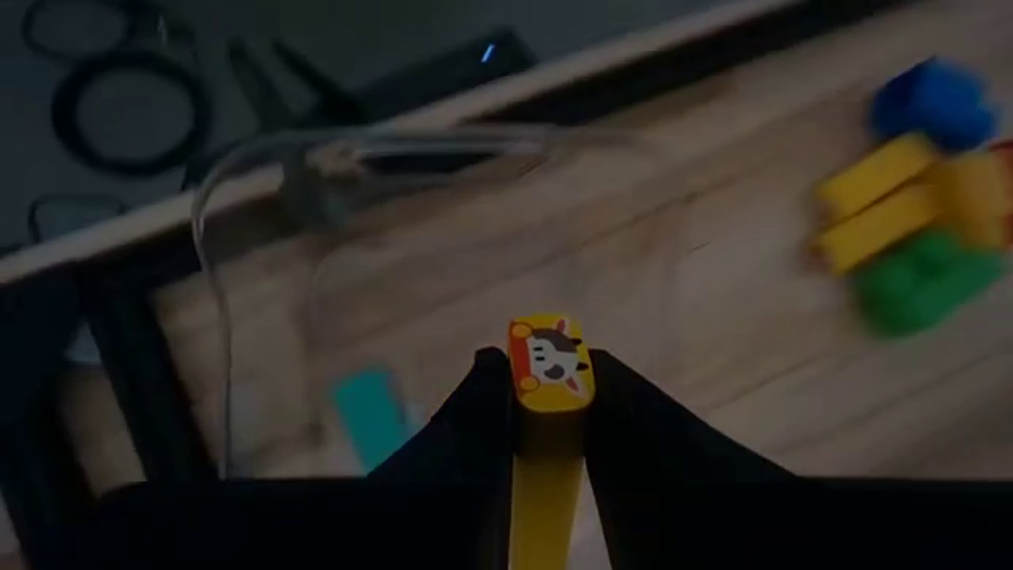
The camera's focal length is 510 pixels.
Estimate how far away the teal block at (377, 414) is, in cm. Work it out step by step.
Actual size ~ 3.1 cm
Opposite edges: (344, 431), (402, 402)
Size in pixels = sqrt((402 - 344)**2 + (431 - 402)**2) = 65 px
Depth = focal length * actual size / size in pixels = 510 * 3.1 / 65 = 24.3 cm
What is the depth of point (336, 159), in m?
0.274
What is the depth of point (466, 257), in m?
0.282
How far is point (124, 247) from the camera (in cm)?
24.9
